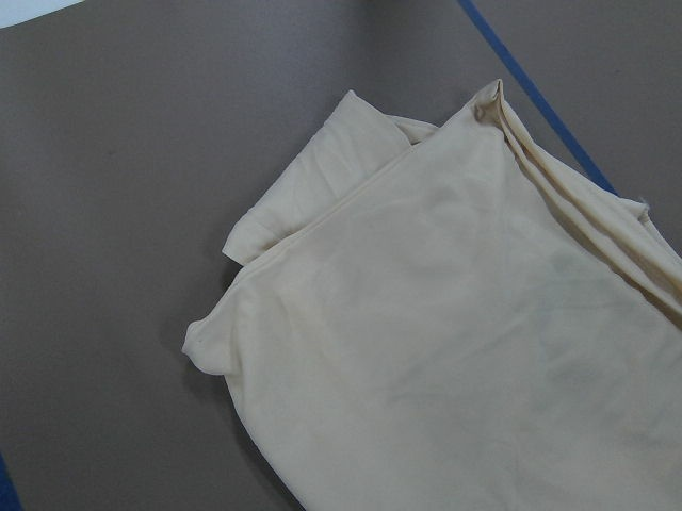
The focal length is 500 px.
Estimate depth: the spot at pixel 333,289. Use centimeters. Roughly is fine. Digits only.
30

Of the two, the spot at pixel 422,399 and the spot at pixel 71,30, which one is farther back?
spot at pixel 71,30

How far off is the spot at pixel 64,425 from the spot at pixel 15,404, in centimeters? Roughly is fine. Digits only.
3

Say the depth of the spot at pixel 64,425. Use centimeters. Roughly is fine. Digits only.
26

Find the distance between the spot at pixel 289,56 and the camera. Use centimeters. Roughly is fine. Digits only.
35

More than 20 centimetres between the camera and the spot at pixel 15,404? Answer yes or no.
yes

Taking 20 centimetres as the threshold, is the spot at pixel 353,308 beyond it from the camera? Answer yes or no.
yes

